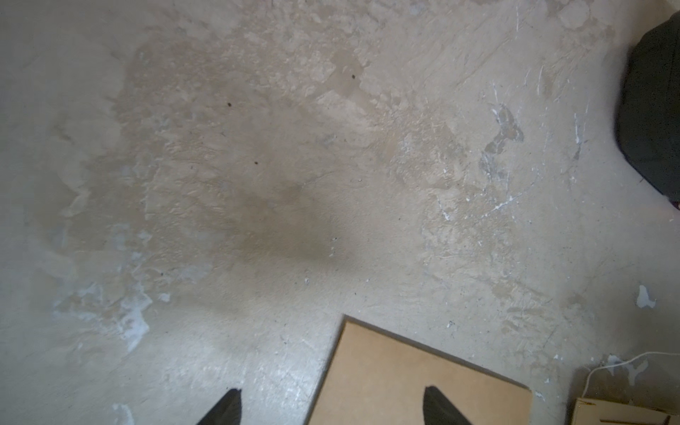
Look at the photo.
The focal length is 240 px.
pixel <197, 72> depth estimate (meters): 0.127
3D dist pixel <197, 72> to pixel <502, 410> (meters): 0.291
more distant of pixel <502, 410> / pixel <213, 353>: pixel <502, 410>
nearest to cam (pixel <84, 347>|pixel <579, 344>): pixel <84, 347>
